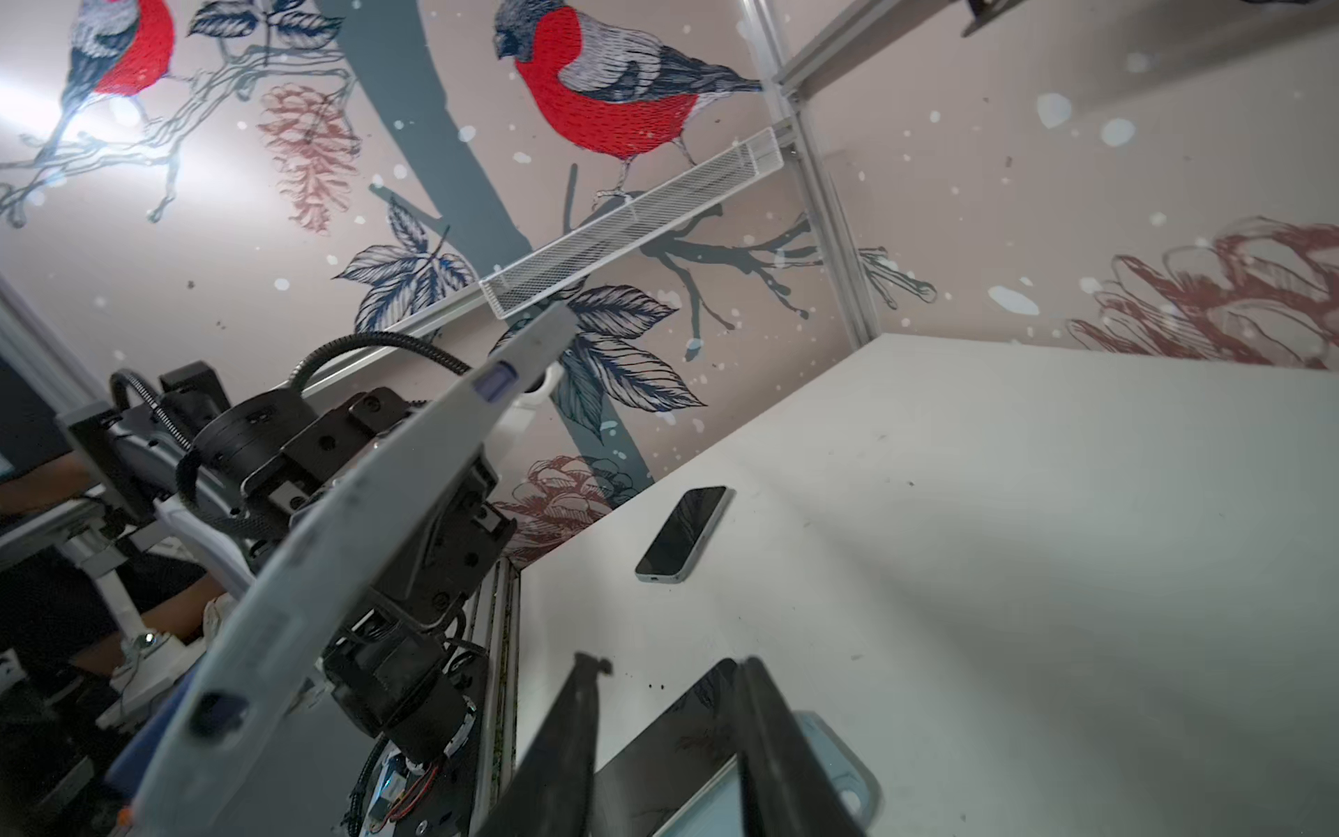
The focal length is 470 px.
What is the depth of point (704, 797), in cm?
31.4
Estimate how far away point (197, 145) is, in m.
0.578
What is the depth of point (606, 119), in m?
0.697
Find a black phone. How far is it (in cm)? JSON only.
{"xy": [681, 751], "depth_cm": 34.5}
